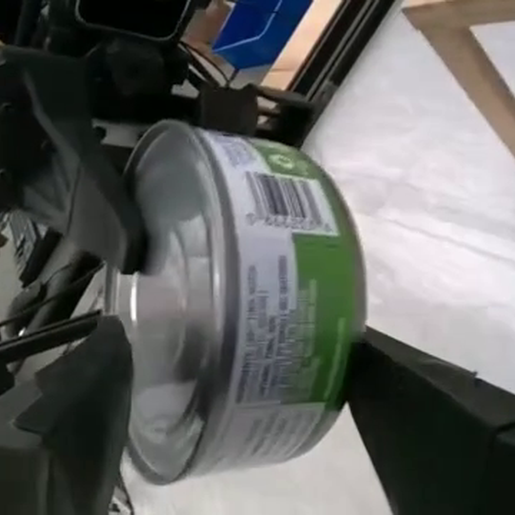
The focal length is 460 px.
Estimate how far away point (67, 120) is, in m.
0.149
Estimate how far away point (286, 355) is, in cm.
8.7
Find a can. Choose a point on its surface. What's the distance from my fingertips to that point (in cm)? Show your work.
Where the fingertips would meet: at (243, 335), depth ≈ 10.9 cm
Can: at (241, 305), depth ≈ 8.5 cm
Ahead = object depth - fingertip depth = 8.5 - 10.9 = -2.4 cm
Right of the fingertips ≈ -0.3 cm
Down from the fingertips ≈ -1.0 cm
Straight-line distance = √(ahead² + right² + down²) = √((-2.4)² + (-0.3)² + (-1.0)²) = 2.6 cm
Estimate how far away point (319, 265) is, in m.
0.089
